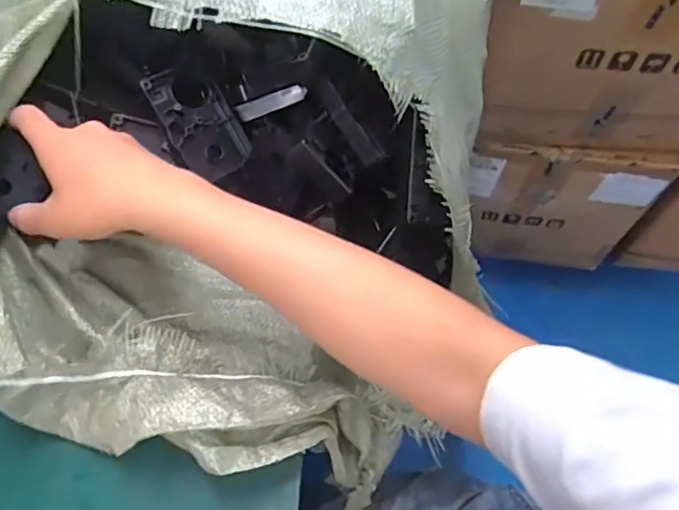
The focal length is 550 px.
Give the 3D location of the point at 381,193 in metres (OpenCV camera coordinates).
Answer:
(0.037, -0.054, 0.488)

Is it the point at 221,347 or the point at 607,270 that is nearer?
the point at 221,347

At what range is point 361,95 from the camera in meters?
0.473

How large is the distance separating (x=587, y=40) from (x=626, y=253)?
2.046ft

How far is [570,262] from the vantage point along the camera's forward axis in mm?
1182

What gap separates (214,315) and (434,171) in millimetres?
219

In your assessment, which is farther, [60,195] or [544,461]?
[60,195]

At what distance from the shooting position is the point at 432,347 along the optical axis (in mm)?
336

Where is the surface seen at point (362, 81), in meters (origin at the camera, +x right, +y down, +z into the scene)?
(0.020, -0.146, 0.466)

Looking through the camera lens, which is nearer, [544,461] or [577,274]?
[544,461]

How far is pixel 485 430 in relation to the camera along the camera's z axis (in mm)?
318

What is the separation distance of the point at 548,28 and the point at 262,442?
1.902 ft

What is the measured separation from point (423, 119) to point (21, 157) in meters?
0.321

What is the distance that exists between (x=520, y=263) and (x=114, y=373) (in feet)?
3.196

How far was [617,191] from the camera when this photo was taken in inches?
36.26

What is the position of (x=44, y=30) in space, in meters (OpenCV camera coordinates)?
(-0.218, -0.167, 0.408)

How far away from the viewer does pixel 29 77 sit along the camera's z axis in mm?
417

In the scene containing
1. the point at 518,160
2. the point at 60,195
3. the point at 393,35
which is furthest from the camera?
the point at 518,160

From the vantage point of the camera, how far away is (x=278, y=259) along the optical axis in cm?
35.4

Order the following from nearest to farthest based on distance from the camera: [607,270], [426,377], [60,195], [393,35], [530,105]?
[426,377], [60,195], [393,35], [530,105], [607,270]

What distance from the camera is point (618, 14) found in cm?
64.2

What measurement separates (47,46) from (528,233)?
91.6 centimetres

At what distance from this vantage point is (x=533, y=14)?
66.0 cm
